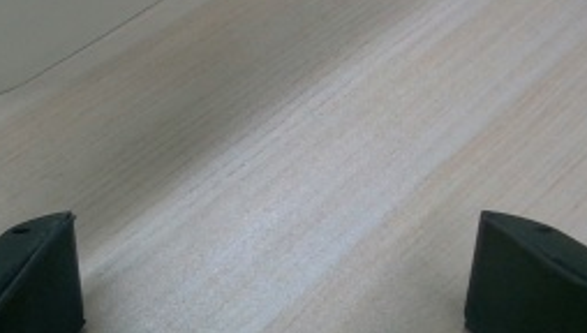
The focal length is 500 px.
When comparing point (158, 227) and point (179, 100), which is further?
point (179, 100)

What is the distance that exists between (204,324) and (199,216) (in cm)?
2.5

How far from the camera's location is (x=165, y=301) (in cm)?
10.1

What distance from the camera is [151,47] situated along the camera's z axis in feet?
0.461

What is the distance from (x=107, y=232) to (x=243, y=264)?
0.032 m

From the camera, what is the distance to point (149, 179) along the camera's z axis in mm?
117

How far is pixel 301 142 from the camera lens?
128 millimetres

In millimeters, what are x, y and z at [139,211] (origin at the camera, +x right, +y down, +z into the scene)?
(-35, 10, 112)

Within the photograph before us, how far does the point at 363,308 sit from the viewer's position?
10.6 centimetres

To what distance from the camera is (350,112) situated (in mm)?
135

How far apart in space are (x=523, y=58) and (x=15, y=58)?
0.452 feet

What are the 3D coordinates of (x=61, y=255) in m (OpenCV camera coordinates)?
(-0.037, 0.014, 0.075)

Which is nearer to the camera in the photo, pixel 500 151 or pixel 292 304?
pixel 292 304

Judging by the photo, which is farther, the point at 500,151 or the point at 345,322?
the point at 500,151

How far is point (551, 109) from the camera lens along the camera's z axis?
5.64 inches

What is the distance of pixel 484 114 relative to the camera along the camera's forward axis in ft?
0.458

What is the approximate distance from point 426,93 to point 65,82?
3.81 inches

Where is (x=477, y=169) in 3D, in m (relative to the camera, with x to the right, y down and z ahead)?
(0.045, 0.001, 0.129)

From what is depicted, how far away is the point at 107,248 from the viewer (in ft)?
0.348

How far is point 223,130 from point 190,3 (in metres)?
0.048

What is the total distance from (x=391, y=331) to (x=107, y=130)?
8.2cm
